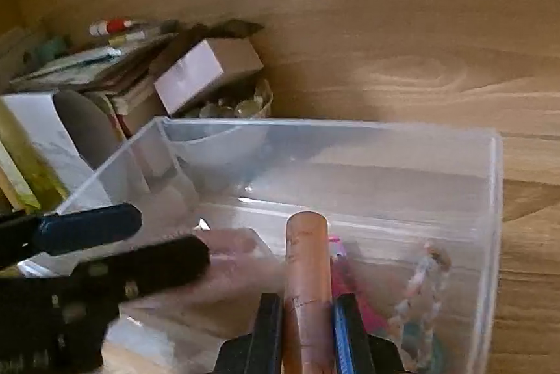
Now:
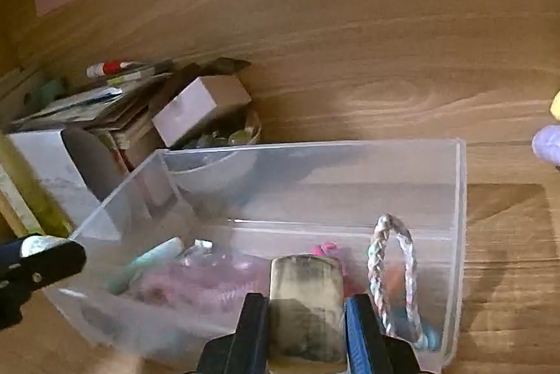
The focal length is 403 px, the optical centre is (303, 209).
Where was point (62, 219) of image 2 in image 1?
[55, 185]
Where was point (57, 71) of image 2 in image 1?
[60, 29]
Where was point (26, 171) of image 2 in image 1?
[18, 135]
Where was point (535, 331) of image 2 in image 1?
[557, 358]
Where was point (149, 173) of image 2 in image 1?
[146, 142]
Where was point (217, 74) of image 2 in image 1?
[227, 37]
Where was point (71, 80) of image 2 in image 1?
[74, 39]
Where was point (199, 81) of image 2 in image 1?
[205, 44]
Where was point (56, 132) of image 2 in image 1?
[47, 95]
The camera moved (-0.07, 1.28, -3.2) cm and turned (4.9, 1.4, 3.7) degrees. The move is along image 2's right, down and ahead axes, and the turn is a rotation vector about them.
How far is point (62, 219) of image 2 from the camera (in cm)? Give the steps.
Same point in image 1: (55, 185)
Lens distortion: too large to triangulate
Estimated depth: about 40.3 cm
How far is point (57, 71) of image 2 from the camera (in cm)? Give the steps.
Same point in image 1: (60, 29)
Lens distortion: too large to triangulate
Estimated depth: about 45.1 cm
